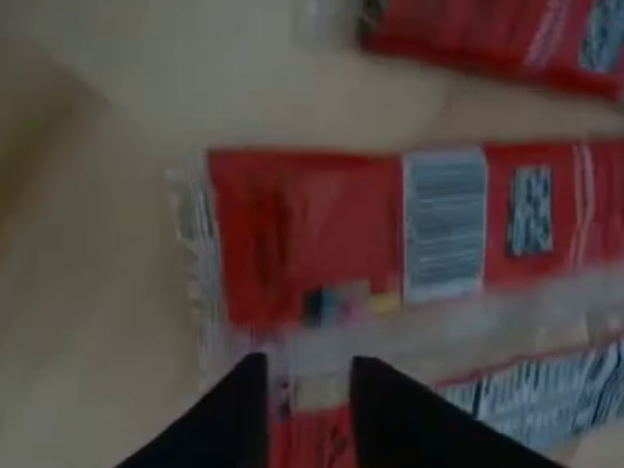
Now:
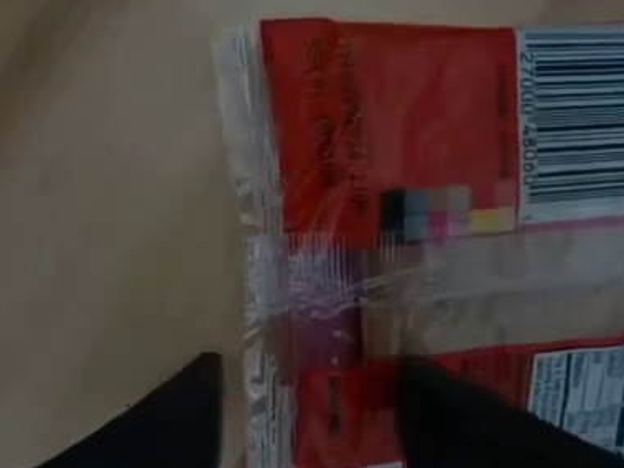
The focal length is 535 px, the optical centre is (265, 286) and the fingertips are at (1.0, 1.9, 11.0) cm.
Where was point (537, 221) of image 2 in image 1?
[417, 300]
